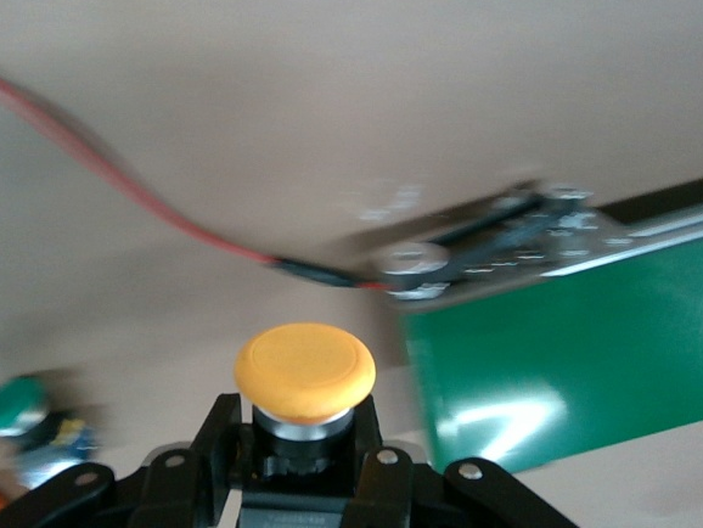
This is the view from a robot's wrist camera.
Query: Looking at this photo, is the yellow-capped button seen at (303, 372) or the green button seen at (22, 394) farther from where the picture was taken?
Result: The green button.
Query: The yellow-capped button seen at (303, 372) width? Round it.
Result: 0.04 metres.
